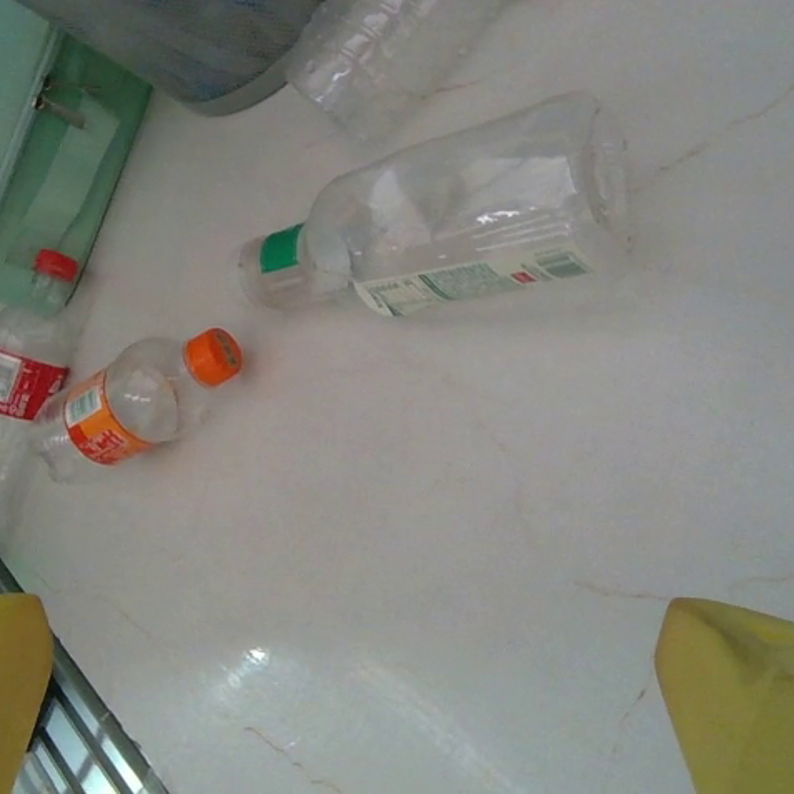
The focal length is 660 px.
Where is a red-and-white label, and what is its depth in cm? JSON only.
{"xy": [9, 385], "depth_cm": 47.4}
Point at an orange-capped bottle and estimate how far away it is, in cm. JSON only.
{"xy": [150, 395], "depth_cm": 37.9}
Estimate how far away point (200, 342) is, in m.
0.365
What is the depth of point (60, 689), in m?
0.436
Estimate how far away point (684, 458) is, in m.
0.244
